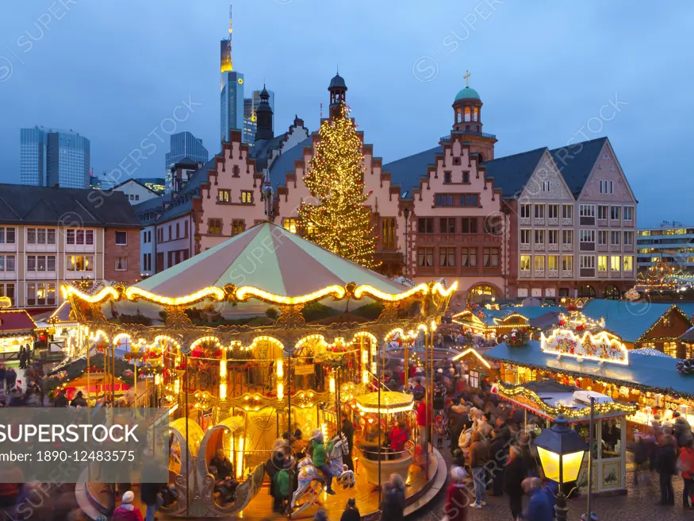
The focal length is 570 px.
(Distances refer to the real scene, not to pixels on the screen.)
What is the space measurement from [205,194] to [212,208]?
3.82 feet

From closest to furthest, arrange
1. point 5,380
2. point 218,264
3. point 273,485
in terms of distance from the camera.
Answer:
point 273,485, point 218,264, point 5,380

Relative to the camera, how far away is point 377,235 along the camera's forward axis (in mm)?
43308

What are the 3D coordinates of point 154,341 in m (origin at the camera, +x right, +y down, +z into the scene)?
(-3.88, 1.62, 11.43)

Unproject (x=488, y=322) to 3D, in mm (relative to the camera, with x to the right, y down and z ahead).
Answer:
(7803, 3394, 31469)

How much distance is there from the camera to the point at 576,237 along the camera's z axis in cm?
4806

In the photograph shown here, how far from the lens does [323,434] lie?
12.6 meters

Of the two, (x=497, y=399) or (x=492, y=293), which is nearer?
(x=497, y=399)

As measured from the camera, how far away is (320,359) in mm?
14072

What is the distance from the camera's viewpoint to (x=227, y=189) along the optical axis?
1676 inches

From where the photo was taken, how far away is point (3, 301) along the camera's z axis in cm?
2824

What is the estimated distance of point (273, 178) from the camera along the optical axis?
48.0 meters

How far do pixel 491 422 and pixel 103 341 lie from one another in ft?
32.1

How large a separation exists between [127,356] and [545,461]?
562 inches

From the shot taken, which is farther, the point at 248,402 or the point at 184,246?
the point at 184,246

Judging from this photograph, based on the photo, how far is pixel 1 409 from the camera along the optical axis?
1228 cm

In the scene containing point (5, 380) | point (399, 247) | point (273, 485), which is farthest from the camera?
point (399, 247)

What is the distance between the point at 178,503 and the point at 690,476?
9705 millimetres

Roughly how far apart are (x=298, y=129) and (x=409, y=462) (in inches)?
1836

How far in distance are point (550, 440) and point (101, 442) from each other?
30.6ft

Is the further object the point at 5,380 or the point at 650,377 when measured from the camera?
the point at 5,380

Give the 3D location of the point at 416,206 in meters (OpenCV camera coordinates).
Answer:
(5.38, -4.18, 44.37)

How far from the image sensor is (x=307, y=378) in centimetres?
1411
